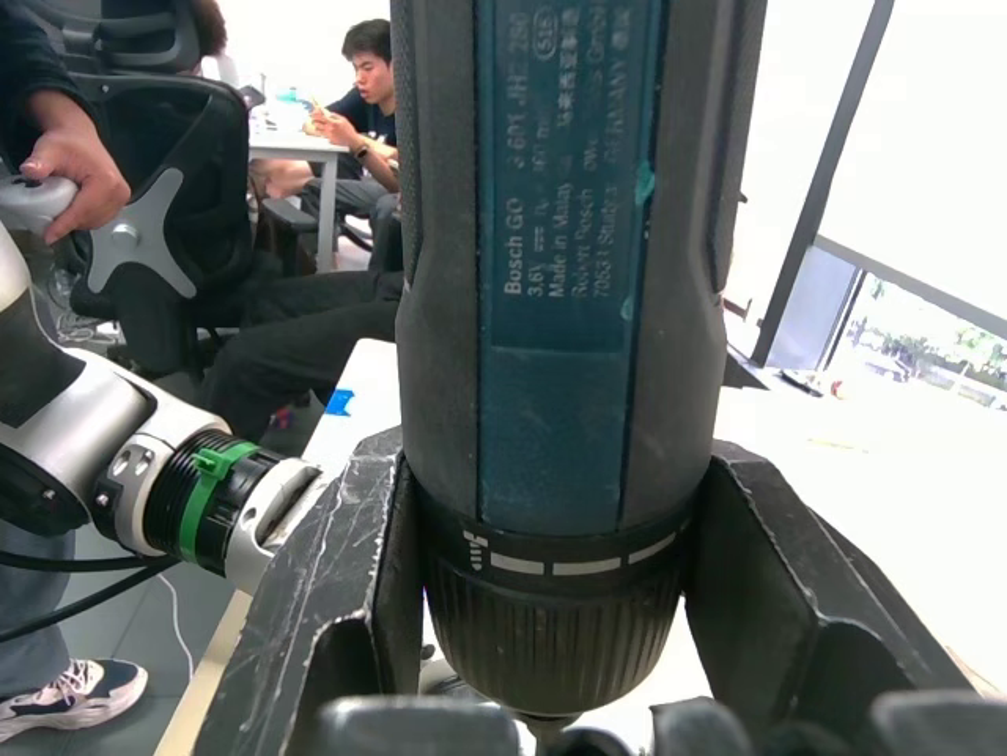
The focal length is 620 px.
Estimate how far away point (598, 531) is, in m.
0.067
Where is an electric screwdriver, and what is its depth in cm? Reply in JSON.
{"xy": [575, 133], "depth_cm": 5.5}
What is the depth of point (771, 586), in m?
0.063
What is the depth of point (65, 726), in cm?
90.3
